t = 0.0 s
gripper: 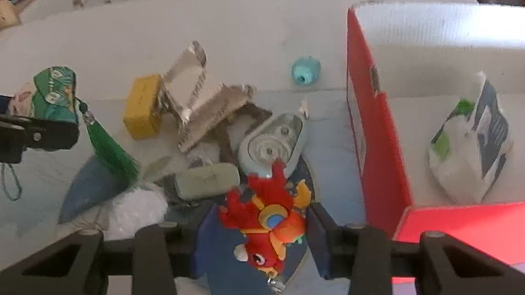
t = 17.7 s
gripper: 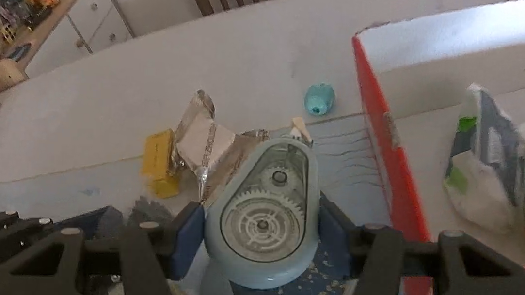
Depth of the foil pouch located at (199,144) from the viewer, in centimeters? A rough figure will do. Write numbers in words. Thirty-four centimetres.
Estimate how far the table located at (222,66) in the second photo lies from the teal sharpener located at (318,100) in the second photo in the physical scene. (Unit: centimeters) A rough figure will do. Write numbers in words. Eighteen centimetres.
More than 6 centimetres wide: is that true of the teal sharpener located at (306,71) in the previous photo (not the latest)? No.
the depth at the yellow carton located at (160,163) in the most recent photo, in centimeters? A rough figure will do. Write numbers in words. Thirty-six centimetres.
